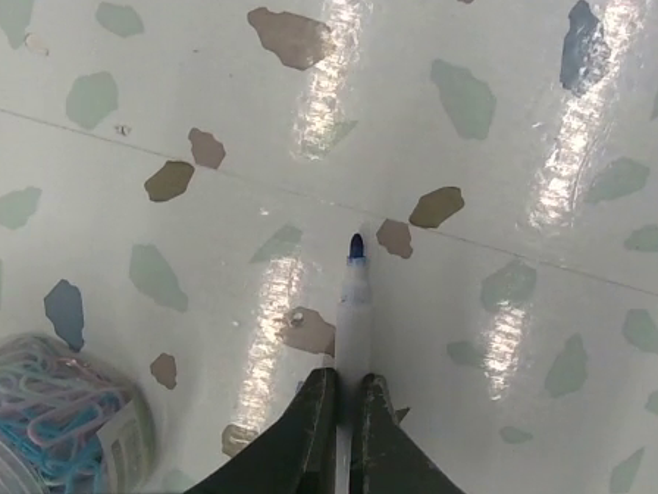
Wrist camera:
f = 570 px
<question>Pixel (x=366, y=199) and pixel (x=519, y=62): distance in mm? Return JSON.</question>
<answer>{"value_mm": 47}</answer>
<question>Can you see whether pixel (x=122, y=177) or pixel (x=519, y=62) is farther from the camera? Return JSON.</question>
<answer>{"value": "pixel (x=122, y=177)"}</answer>
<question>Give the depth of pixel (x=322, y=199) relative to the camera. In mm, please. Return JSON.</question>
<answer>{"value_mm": 143}</answer>
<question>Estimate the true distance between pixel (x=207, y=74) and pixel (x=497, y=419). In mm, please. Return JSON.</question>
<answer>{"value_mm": 113}</answer>
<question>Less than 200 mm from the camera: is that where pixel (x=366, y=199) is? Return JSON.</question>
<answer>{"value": true}</answer>
